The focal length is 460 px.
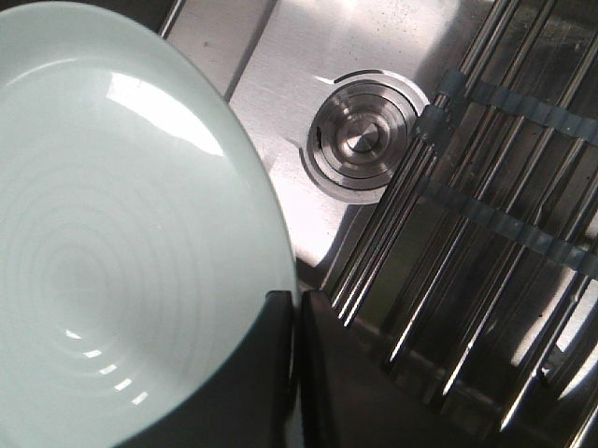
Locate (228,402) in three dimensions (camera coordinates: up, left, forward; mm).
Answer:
(-29, 10, 68)

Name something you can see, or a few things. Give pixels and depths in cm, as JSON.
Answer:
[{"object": "plate", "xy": [121, 234], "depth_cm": 14.8}, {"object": "round steel drain", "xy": [363, 140], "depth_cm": 44.5}, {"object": "drying rack", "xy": [486, 234], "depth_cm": 27.8}]

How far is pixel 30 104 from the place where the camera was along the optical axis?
0.508ft

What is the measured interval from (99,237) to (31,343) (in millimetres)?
47

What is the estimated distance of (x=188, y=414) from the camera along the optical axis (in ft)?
0.213

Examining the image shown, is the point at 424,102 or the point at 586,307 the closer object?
the point at 586,307

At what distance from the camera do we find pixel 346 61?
450mm

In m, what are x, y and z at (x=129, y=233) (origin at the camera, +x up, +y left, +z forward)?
(-0.009, 0.053, 0.147)

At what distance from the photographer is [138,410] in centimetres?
14.8

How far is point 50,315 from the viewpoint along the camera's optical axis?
0.159 m

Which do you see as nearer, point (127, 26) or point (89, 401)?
point (127, 26)

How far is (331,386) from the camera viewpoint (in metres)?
0.074

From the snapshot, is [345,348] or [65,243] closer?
[345,348]

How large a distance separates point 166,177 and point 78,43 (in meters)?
0.048

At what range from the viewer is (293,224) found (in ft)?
1.509

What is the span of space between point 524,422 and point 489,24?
0.232 meters

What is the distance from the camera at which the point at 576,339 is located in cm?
29.4

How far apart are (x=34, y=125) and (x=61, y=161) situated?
1.6cm
